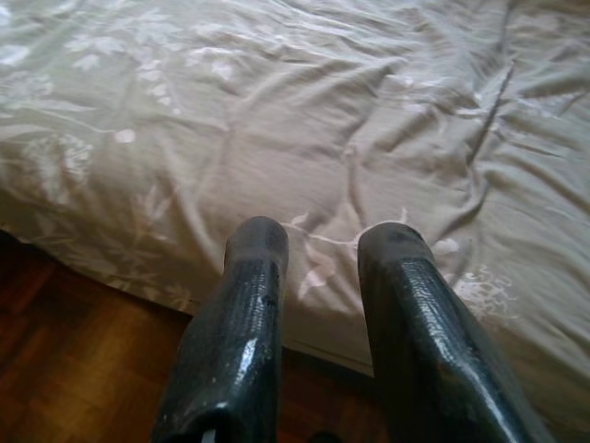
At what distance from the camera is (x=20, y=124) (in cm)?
42.4

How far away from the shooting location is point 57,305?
0.81 meters

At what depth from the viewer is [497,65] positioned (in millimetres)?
487

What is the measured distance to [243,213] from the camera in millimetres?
379

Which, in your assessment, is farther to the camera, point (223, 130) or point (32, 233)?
point (32, 233)

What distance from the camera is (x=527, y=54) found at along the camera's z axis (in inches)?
19.76

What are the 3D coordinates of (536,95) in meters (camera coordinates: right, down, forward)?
(0.308, -0.158, 0.463)

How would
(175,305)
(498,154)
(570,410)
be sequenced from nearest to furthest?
(570,410)
(498,154)
(175,305)

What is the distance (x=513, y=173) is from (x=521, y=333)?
17.4 centimetres

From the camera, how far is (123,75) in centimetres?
45.8

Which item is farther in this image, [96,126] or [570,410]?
[96,126]

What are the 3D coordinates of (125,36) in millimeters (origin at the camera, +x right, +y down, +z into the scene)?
(-225, -245, 488)

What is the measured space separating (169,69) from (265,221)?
0.44m

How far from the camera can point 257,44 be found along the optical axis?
48.5 cm

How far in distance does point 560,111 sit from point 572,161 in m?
0.08

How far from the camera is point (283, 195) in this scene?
388mm

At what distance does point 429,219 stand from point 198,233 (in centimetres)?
23.8

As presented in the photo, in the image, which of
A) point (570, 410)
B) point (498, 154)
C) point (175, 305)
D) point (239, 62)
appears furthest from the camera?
point (175, 305)

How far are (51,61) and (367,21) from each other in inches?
16.60

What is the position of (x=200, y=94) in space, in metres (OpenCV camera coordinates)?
(-0.115, -0.152, 0.446)

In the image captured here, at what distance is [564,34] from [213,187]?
0.54 meters

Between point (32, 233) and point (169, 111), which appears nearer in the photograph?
point (169, 111)

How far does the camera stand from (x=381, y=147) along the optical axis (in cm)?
41.7
